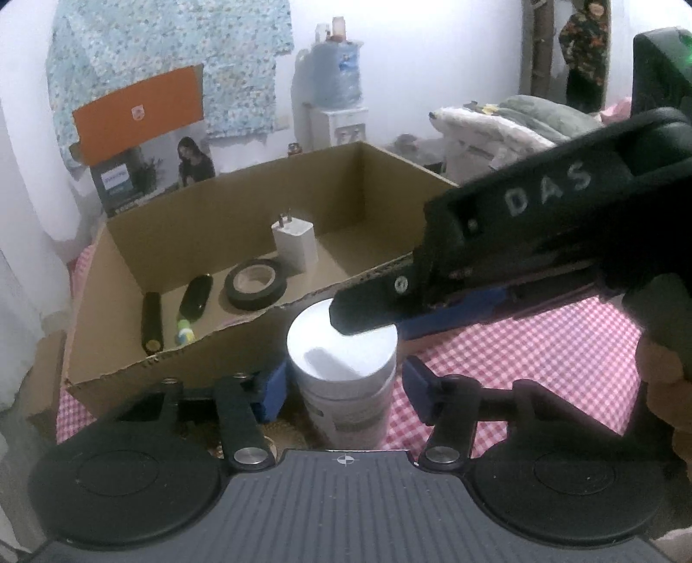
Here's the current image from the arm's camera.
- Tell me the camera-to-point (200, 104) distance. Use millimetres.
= 884
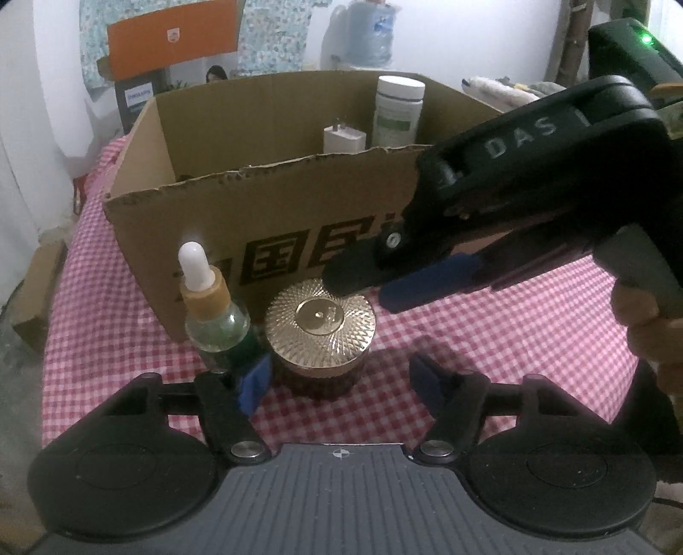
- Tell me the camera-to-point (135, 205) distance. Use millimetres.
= 113
